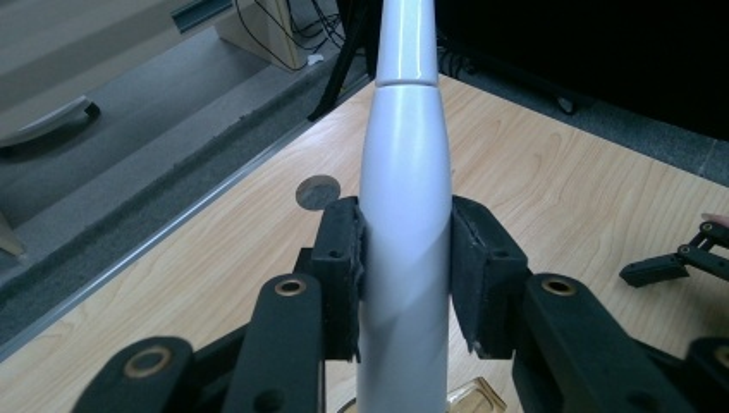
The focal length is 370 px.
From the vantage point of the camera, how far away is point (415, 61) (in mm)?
94

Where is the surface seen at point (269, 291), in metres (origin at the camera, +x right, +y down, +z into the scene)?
(-0.018, 0.016, 0.070)

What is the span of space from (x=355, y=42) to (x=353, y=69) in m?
0.36

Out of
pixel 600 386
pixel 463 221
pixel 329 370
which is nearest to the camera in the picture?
pixel 600 386

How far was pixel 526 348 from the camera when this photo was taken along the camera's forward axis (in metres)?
0.07

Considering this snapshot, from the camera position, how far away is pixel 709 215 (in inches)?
10.91

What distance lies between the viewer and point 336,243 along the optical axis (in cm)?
8.1

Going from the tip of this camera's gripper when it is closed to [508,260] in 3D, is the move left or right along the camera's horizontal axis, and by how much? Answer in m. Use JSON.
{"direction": "right", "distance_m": 0.019}

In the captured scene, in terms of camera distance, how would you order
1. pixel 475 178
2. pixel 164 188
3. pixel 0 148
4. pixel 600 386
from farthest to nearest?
pixel 0 148
pixel 164 188
pixel 475 178
pixel 600 386

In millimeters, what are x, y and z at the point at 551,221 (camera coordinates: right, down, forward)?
(177, 14, 353)

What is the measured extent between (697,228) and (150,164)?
1442mm

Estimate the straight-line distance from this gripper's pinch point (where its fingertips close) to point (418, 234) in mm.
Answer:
22

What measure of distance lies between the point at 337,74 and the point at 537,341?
134.4cm

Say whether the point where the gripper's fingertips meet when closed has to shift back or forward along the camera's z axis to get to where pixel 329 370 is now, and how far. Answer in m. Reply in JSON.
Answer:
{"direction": "forward", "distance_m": 0.181}

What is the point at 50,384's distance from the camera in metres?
0.31

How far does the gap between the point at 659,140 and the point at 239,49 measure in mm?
1698

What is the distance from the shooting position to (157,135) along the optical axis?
4.574ft

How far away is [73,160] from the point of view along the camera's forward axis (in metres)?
1.36

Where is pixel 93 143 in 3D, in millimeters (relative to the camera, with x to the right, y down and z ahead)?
(-1028, -239, 1403)

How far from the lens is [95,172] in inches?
51.56

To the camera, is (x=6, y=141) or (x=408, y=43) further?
(x=6, y=141)

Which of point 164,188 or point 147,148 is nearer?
point 164,188

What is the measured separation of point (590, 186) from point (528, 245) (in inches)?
3.90

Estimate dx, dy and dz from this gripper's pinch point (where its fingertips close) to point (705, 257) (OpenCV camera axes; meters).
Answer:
(0.234, 0.029, 0.151)

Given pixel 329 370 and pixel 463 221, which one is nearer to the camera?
pixel 463 221

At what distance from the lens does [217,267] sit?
1.181 ft

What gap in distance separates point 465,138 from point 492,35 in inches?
37.06
